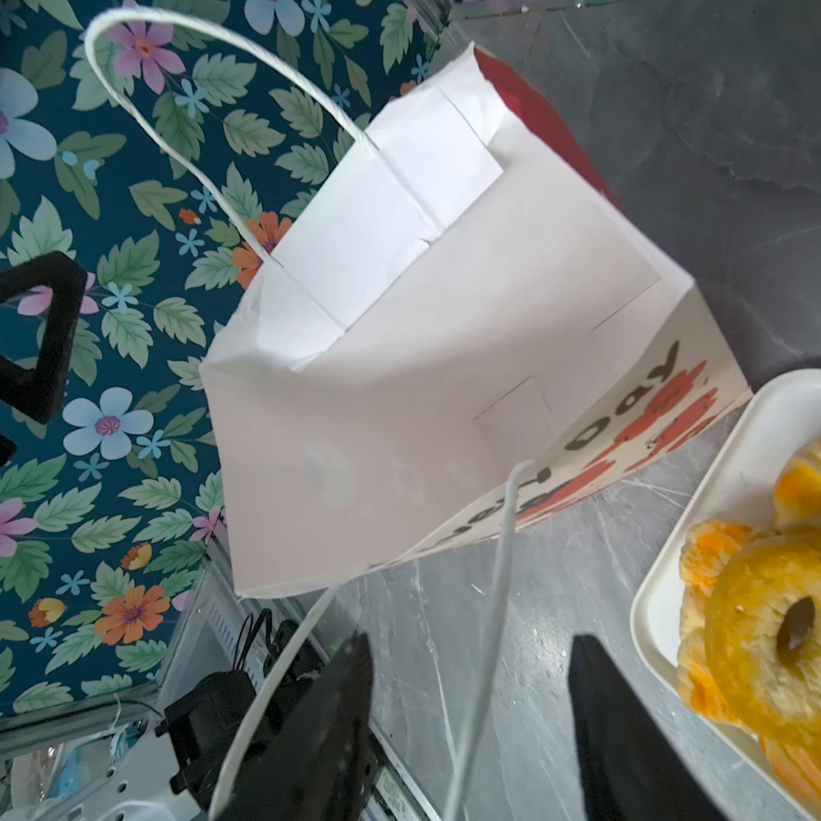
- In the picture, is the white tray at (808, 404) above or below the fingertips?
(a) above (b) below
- (a) above
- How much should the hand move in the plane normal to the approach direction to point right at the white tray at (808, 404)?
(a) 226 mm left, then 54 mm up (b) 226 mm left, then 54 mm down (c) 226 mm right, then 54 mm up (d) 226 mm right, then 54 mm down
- (d) 226 mm right, then 54 mm down
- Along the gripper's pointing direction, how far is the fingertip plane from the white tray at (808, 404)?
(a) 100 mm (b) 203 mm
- (b) 203 mm
